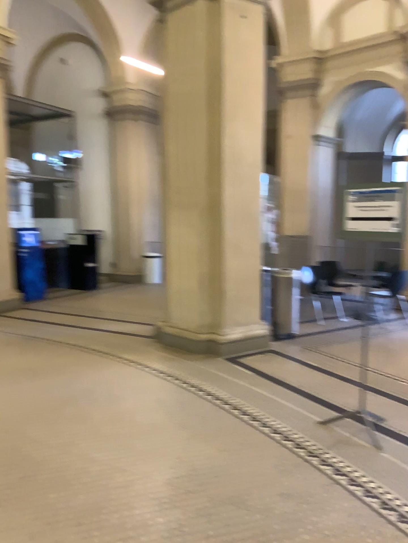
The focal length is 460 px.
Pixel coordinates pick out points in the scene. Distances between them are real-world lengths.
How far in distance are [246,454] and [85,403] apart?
5.01 feet

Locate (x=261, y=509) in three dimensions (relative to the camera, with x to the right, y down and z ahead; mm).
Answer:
(315, 1320, 2463)

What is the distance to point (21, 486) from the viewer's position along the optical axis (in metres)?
2.67

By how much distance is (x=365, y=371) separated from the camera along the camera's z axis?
4.58m

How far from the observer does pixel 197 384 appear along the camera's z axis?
429 cm

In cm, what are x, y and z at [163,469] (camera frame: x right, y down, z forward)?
(-25, 127, 284)

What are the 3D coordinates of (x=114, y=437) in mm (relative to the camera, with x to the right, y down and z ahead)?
(-630, 1223, 3242)

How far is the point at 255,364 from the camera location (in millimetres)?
4836

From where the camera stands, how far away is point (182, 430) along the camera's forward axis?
334 centimetres

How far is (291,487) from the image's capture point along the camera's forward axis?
265 centimetres

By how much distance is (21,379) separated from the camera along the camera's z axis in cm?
437

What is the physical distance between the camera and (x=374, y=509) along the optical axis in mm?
2447

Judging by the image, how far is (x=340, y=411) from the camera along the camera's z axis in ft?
12.1

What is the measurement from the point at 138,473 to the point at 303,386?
1.96 meters

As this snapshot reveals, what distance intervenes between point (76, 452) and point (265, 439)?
1.30 metres
